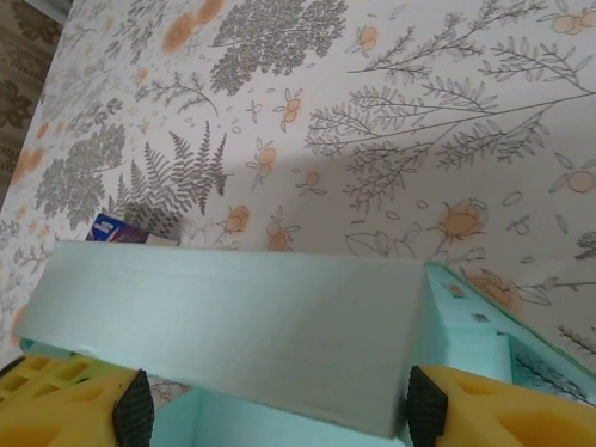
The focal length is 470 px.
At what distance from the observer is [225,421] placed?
0.808 ft

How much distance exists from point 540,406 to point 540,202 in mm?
142

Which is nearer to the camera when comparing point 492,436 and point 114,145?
point 492,436

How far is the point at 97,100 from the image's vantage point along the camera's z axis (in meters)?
0.472

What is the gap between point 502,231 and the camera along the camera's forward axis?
0.201m

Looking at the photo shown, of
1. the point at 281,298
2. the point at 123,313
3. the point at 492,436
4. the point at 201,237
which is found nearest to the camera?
the point at 492,436

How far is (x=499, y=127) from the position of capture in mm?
215

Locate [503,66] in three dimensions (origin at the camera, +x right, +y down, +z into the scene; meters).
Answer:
(0.097, -0.075, 0.223)

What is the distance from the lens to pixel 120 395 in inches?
3.04

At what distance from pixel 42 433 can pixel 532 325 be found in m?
0.173

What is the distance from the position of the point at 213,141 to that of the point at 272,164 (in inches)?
2.62

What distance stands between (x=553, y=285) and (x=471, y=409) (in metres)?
0.132

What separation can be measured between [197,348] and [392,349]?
5.2 cm

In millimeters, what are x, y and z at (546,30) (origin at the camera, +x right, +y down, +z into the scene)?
(114, -89, 216)

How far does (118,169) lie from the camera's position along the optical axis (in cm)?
40.2

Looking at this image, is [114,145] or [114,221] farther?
[114,145]

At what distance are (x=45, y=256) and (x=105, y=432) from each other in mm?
421

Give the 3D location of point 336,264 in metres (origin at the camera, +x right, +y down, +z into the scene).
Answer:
(0.009, 0.010, 0.111)

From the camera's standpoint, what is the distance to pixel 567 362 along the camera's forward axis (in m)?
0.161

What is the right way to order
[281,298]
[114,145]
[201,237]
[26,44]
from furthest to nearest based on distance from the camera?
[26,44] > [114,145] > [201,237] > [281,298]

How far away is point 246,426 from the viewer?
23.9cm

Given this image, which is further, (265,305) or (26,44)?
(26,44)

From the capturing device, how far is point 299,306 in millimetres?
110
